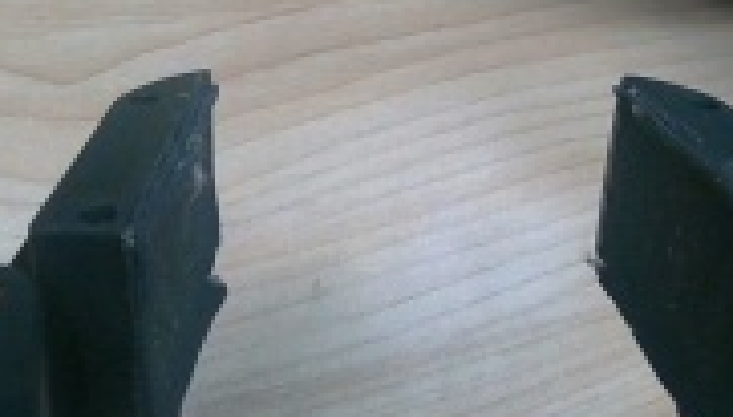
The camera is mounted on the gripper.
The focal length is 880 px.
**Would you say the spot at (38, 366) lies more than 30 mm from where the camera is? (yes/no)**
Yes

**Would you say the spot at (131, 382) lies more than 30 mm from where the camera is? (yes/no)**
Yes

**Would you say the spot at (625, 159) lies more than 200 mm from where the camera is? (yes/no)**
No

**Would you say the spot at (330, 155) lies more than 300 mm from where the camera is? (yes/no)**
No

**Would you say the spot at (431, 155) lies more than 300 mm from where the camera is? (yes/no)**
No

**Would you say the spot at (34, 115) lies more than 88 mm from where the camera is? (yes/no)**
Yes

